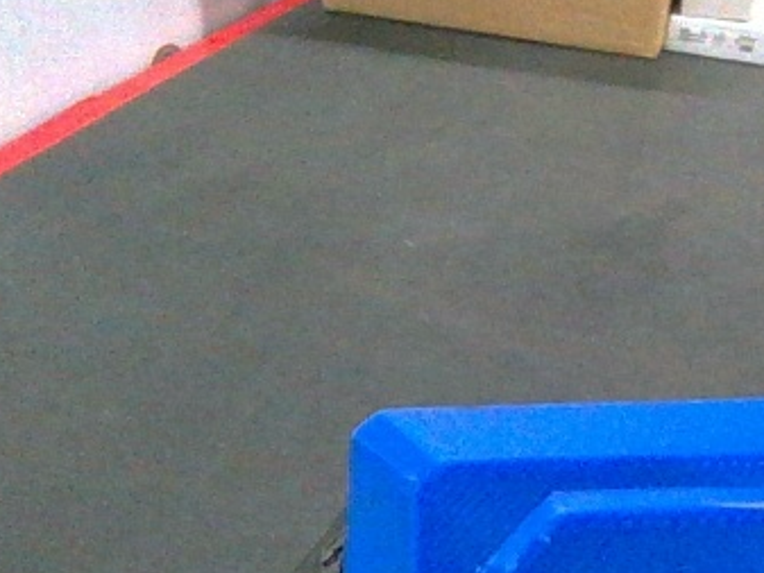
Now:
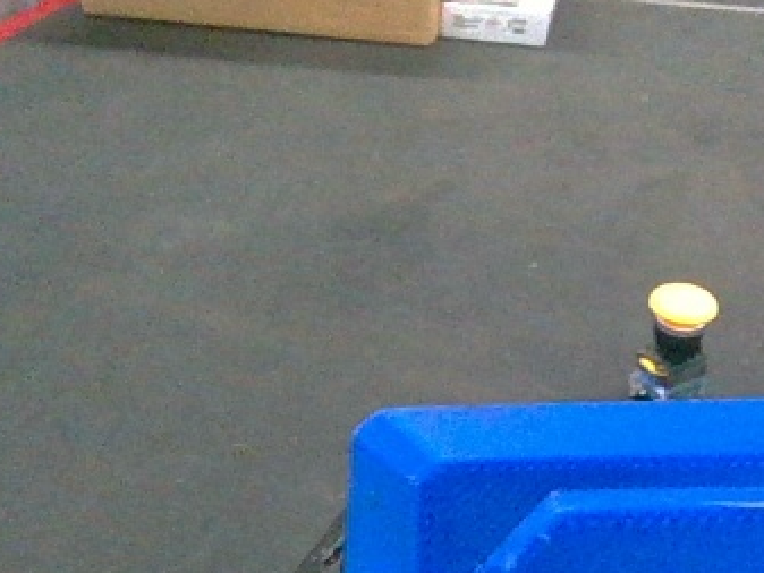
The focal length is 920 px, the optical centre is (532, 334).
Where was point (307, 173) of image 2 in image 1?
[540, 181]
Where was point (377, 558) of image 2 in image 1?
on the gripper
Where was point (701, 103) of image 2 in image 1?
out of view
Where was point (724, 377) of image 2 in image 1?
out of view
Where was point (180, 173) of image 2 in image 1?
[418, 172]
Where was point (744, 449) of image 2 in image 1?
on the gripper
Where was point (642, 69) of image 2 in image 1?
out of view
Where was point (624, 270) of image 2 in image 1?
out of view
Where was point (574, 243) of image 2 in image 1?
out of view
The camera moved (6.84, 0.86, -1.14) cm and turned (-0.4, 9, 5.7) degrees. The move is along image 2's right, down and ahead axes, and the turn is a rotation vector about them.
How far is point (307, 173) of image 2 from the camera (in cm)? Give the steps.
In image 1: (540, 181)
Lens distortion: small
Without the rotation = (540, 181) rotated by (0.4, -9, -5.7) degrees = (379, 180)
Parallax in x = 379 - 307 = 72 px
Pixels from centre = 379 - 532 = -153 px
Depth = (focal length · move right - pixels from centre · move ahead) / parallax = (920 · 6.84 - (-153) · (-1.14)) / 72 = (6292.8 - 174.42) / 72 = 6118.38 / 72 = 85.0 cm
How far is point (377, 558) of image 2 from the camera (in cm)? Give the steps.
In image 1: it moves with the camera, so can't triangulate
Depth by eye ≈ 6.9 cm
